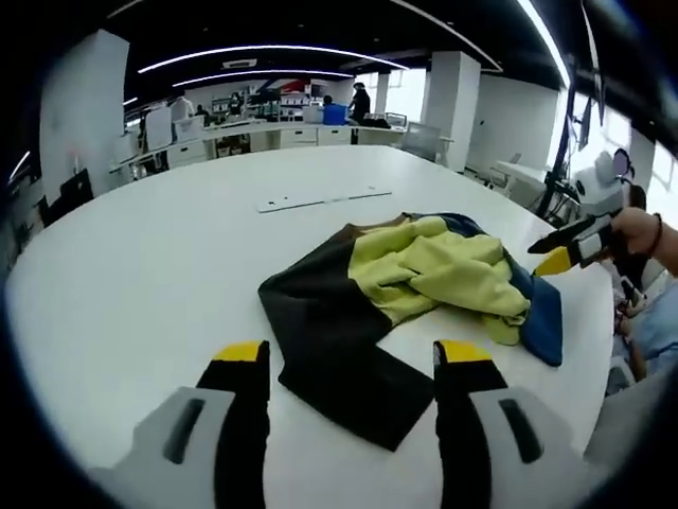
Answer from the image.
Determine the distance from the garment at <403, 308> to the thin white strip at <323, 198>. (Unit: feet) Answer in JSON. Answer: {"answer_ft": 0.9}
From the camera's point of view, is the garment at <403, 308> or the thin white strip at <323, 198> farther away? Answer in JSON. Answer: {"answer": "thin white strip"}
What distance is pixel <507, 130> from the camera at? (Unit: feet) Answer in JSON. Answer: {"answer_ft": 10.8}
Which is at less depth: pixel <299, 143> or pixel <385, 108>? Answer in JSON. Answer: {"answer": "pixel <299, 143>"}
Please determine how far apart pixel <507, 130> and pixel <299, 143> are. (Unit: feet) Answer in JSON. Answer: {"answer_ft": 13.9}
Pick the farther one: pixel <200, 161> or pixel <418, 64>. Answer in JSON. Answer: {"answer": "pixel <418, 64>"}
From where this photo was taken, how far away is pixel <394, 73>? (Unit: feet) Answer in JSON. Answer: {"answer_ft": 15.3}
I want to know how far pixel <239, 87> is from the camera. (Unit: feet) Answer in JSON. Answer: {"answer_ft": 14.5}
